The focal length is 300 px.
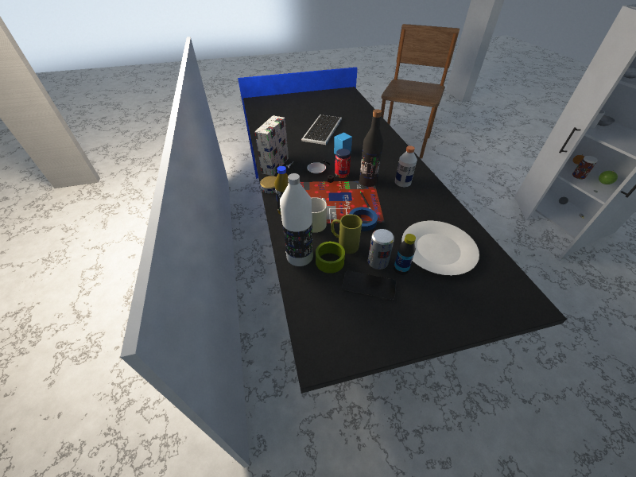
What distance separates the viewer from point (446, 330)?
820 mm

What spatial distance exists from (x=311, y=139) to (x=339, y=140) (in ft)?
0.674

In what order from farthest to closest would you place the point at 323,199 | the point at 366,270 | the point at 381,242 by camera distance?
the point at 323,199 > the point at 366,270 > the point at 381,242

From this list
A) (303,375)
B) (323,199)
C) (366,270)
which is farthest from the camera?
(323,199)

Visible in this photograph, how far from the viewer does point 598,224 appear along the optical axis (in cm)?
165.2

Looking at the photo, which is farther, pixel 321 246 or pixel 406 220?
pixel 406 220

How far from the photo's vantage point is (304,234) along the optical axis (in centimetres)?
88.4

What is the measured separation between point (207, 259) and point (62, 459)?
37.22 inches

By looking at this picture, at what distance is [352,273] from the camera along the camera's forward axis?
947mm

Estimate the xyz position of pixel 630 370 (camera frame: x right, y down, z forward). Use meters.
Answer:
(1.376, 0.579, 1.341)

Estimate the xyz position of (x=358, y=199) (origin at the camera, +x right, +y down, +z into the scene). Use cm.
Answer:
(16.3, -15.3, 121.2)

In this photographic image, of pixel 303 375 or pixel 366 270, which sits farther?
pixel 366 270

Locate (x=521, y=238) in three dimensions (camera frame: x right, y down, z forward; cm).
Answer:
(127.0, 0.2, 190.6)

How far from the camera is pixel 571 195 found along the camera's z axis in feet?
6.940

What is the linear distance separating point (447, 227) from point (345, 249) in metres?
0.384

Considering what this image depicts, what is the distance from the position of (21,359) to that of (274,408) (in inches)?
47.25

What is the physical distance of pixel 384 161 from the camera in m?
1.409

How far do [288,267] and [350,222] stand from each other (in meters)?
0.249

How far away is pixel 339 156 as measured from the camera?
49.04 inches

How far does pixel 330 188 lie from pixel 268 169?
28.5cm

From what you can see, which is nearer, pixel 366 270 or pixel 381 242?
pixel 381 242

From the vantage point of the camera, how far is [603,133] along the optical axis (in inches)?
66.39

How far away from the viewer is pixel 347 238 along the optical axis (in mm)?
965
